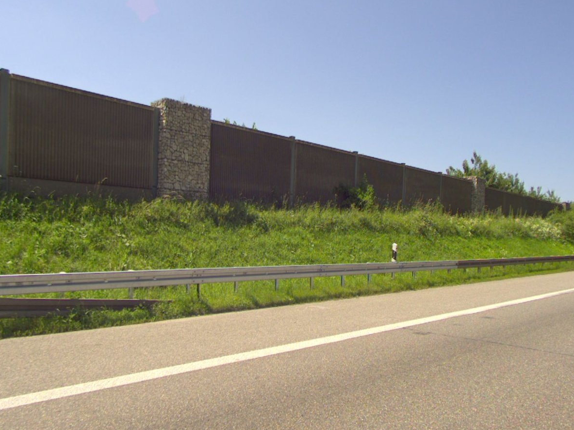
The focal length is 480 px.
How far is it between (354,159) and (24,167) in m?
16.4

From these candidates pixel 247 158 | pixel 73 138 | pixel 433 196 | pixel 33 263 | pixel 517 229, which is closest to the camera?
pixel 33 263

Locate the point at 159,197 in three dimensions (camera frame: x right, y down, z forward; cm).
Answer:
(-406, -53, 1508)

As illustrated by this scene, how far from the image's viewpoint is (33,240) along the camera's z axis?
36.4ft

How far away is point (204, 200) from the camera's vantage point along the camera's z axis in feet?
54.1

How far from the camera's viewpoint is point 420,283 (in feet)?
51.2

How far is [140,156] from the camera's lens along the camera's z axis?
16.0 m

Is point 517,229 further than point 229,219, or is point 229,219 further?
point 517,229

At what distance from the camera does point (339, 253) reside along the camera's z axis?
18907mm

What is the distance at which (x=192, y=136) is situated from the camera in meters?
17.3

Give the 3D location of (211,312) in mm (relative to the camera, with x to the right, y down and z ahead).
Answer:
(-1511, 1873, 9409)

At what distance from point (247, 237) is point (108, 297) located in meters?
8.31

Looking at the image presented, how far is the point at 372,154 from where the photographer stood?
2651 centimetres

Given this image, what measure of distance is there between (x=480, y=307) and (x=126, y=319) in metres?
7.69

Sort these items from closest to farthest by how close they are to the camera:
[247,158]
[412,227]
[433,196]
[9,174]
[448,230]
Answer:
1. [9,174]
2. [247,158]
3. [412,227]
4. [448,230]
5. [433,196]

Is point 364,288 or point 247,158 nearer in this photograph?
point 364,288

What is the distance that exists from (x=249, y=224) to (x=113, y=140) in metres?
5.38

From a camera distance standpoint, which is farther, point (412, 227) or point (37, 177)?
point (412, 227)

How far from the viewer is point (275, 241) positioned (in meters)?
16.9

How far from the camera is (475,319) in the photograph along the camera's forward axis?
9.37 meters

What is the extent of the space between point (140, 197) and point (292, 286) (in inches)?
249

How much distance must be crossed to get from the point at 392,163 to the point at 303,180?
7.97 meters

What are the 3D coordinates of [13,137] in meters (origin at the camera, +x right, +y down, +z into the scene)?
(-7.65, -2.10, 12.92)
